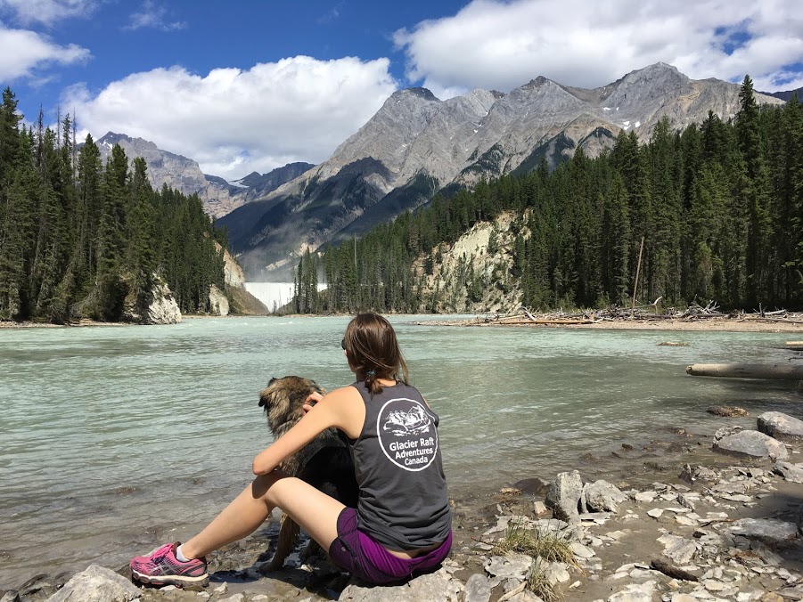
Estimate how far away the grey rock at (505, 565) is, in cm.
384.8
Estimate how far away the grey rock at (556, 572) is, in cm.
363.9
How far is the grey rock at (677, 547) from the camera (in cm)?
391.6
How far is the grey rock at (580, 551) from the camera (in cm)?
407.4
